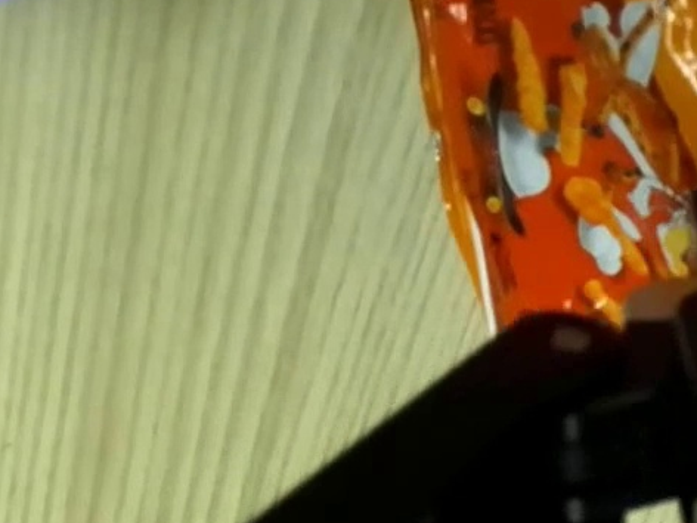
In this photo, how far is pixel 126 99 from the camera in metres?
0.229

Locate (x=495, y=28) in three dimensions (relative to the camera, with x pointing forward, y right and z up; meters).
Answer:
(0.171, 0.023, 0.037)

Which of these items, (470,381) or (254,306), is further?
(254,306)

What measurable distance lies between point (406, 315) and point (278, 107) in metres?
0.056

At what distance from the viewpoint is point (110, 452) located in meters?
0.280

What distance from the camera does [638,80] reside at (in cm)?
15.6

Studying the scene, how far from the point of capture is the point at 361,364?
256mm

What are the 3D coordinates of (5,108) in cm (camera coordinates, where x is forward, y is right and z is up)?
(23.5, -6.7, 3.1)

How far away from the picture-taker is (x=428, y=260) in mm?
239

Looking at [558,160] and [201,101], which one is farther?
[201,101]

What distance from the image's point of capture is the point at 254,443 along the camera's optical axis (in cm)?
27.3

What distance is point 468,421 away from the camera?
10.8cm

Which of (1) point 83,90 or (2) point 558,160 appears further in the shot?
(1) point 83,90

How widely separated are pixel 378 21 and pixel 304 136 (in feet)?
0.099

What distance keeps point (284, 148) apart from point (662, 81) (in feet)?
0.316

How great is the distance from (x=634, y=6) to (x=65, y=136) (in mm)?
128

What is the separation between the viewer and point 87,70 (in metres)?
0.227

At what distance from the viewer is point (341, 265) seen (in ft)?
0.796

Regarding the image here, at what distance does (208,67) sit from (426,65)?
2.09 inches

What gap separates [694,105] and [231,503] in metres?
0.175

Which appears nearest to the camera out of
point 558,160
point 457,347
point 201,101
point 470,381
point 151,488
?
point 470,381

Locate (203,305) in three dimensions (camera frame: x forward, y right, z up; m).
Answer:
(0.254, -0.031, -0.009)

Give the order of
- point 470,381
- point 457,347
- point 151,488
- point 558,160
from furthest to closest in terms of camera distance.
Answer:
1. point 151,488
2. point 457,347
3. point 558,160
4. point 470,381
